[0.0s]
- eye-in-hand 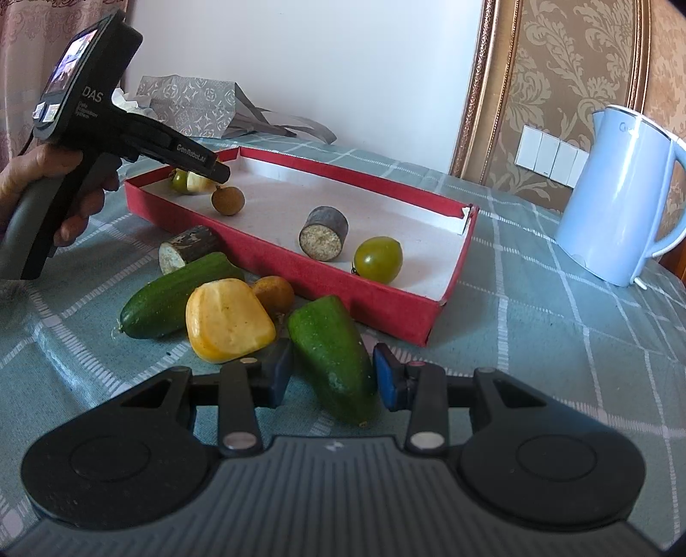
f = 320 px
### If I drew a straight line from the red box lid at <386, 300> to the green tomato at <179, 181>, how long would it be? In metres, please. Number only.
0.263

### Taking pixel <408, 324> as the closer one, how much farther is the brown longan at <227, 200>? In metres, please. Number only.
0.100

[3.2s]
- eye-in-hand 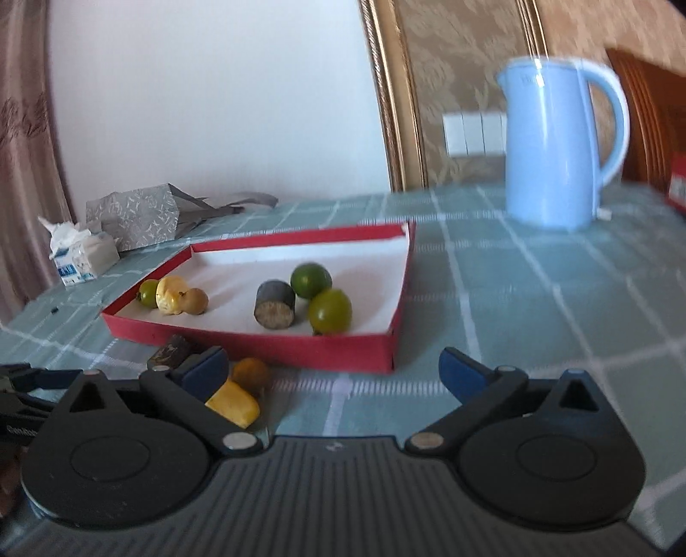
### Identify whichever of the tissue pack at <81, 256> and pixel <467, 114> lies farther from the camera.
pixel <467, 114>

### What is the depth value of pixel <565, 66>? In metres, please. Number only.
0.263

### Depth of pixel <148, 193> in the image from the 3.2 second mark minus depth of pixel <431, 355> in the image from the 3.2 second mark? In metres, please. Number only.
0.351

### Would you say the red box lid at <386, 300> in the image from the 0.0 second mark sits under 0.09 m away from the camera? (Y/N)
N

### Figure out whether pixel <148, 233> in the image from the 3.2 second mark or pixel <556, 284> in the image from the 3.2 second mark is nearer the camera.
pixel <556, 284> in the image from the 3.2 second mark

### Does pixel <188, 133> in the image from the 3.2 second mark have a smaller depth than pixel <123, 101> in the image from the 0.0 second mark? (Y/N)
N

